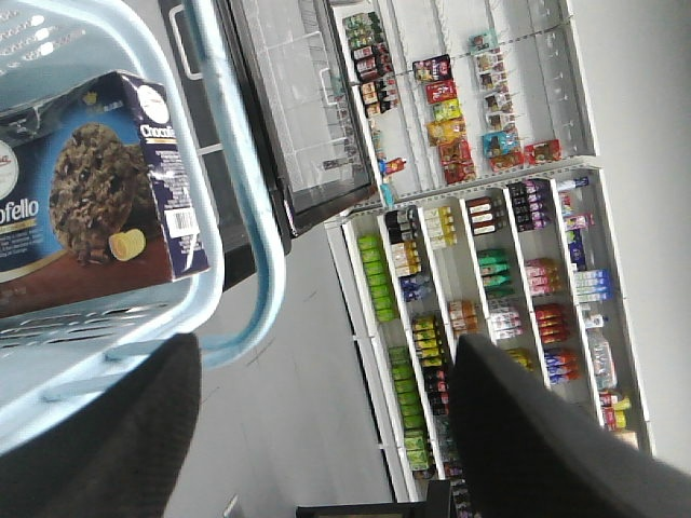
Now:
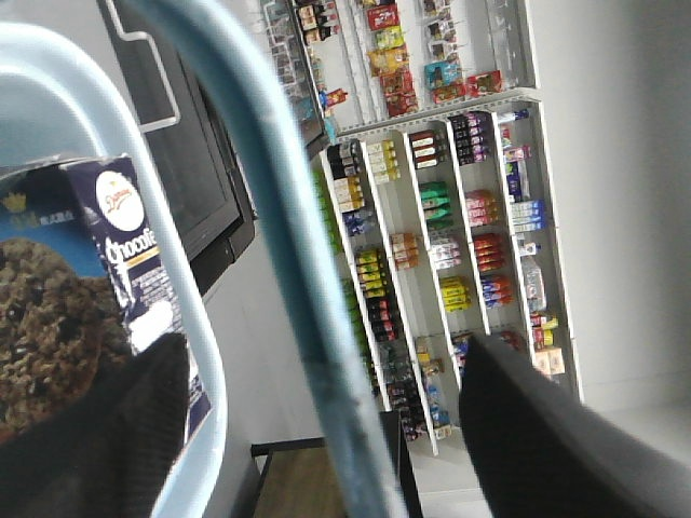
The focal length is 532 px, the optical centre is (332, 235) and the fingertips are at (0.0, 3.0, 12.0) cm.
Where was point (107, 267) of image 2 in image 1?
[141, 137]
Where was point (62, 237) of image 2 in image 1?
[115, 120]
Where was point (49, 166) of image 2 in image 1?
[111, 72]
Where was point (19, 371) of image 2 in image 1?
[83, 213]
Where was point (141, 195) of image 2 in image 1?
[169, 108]
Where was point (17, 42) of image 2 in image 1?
[101, 4]
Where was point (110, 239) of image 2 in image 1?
[144, 123]
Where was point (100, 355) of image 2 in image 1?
[133, 200]
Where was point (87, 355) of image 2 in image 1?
[125, 201]
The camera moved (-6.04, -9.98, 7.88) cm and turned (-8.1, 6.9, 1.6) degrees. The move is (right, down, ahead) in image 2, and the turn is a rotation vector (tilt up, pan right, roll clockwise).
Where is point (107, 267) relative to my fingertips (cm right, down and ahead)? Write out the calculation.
Same point in image 1: (141, 137)
Lens distortion: small
Without the rotation = (141, 137) rotated by (8.1, -6.9, -1.6) degrees = (52, 56)
Parallax in y = 56 - 267 = -211 px
Pixels from centre = 56 - 235 = -179 px
Depth = (focal length · move down - pixels from centre · move ahead) / parallax = (532 · (-9.98) - (-179) · 7.88) / (-211) = (-5309.36 - (-1410.52)) / (-211) = -3898.84 / (-211) = 18.5 cm
Right of the camera = (x - centre x) · depth / focal length = (107 - 332) · 18.5 / 532 = -7.8 cm
Down from the camera = (y - centre y) · depth / focal length = (267 - 235) · 18.5 / 532 = 1.1 cm
From the fingertips = (right, down, depth) - fingertips = (-7.8, 1.1, 18.5) - (0.0, 3.0, 12.0) = (-7.8, -1.9, 6.5) cm
If I closed now, would that point be between the fingertips? no
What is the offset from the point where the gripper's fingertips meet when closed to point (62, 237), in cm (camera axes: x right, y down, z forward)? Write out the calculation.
Same point in image 1: (115, 120)
Lens distortion: small
Without the rotation = (115, 120) rotated by (8.1, -6.9, -1.6) degrees = (20, 36)
Parallax in y = 36 - 237 = -201 px
Pixels from centre = 36 - 235 = -199 px
Depth = (focal length · move down - pixels from centre · move ahead) / parallax = (532 · (-9.98) - (-199) · 7.88) / (-201) = (-5309.36 - (-1568.12)) / (-201) = -3741.24 / (-201) = 18.6 cm
Right of the camera = (x - centre x) · depth / focal length = (62 - 332) · 18.6 / 532 = -9.4 cm
Down from the camera = (y - centre y) · depth / focal length = (237 - 235) · 18.6 / 532 = 0.1 cm
From the fingertips = (right, down, depth) - fingertips = (-9.4, 0.1, 18.6) - (0.0, 3.0, 12.0) = (-9.4, -2.9, 6.6) cm
If I closed now, would that point be between the fingertips? no
